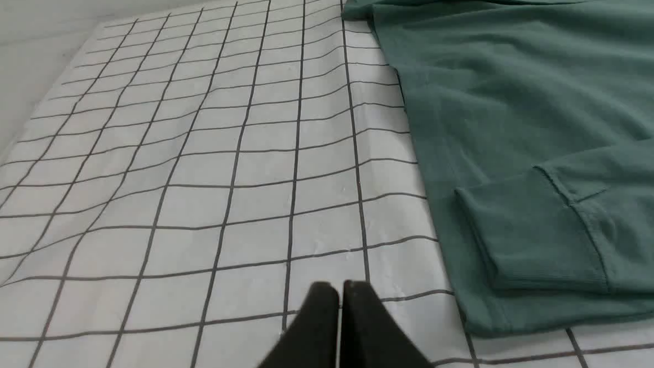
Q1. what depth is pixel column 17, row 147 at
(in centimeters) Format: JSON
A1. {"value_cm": 47.9}

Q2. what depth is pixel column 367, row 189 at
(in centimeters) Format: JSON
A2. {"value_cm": 34.8}

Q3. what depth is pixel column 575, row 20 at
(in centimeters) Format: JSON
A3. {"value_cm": 46.0}

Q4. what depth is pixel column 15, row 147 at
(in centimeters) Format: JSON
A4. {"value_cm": 48.0}

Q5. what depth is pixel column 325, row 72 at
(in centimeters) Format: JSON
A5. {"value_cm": 50.0}

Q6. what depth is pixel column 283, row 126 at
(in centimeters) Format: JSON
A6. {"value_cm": 43.6}

